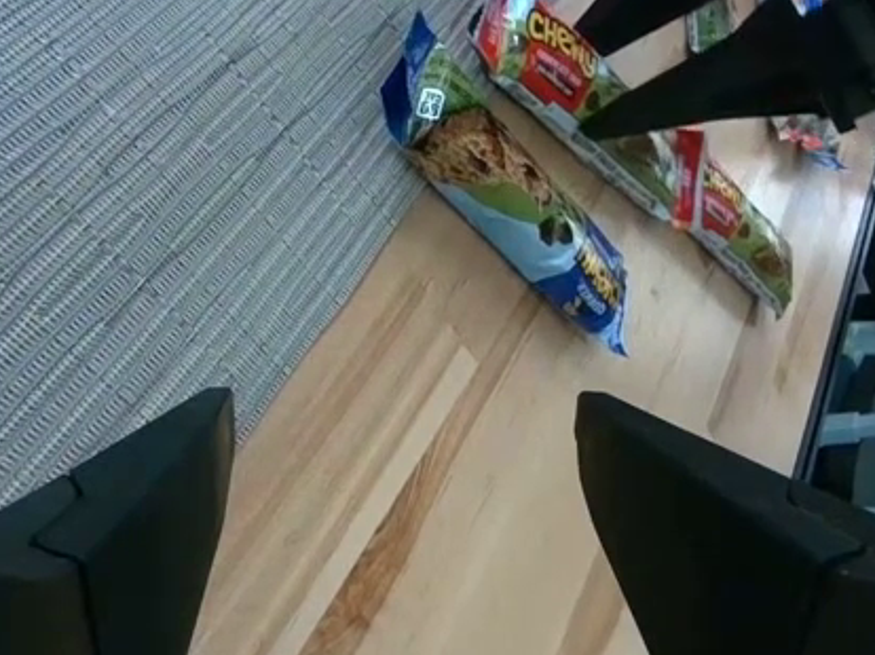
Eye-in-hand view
What is the distance between the camera and the blue-green bar at <518, 189>? I need it in cm. Roughly is fine. 20 centimeters
I'm trying to aim at the blue-green bar at <518, 189> — tell me the sideways and up/down shift. I need it in cm. Roughly is fine. right 4 centimeters, up 2 centimeters
